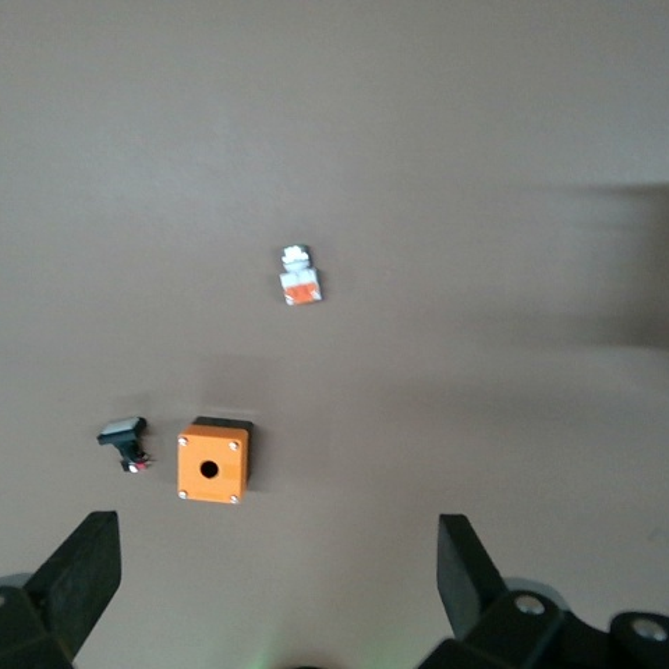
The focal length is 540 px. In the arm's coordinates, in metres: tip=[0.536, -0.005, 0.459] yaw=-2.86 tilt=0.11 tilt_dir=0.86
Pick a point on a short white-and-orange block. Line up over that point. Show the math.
Short white-and-orange block: at (298, 275)
Where the gripper would land: (341, 334)
Error right in the image ~ -0.045 m
Error up in the image ~ 0.069 m
Image right, in the arm's axes = (cos(yaw), sin(yaw)) = (cos(-2.86), sin(-2.86)) = (-0.961, -0.278)
Image up, in the arm's axes = (-sin(yaw), cos(yaw)) = (0.278, -0.961)
Move = error right * image right + error up * image up = -0.045 * (-0.961, -0.278) + 0.069 * (0.278, -0.961) = (0.062, -0.054) m
New position = tip + move = (0.536, -0.005) + (0.062, -0.054) = (0.598, -0.059) m
Length of the move = sqrt(0.062**2 + (-0.054)**2) = 0.082 m
Lined up already (within 0.02 m)? 0.082 >= 0.02, so no
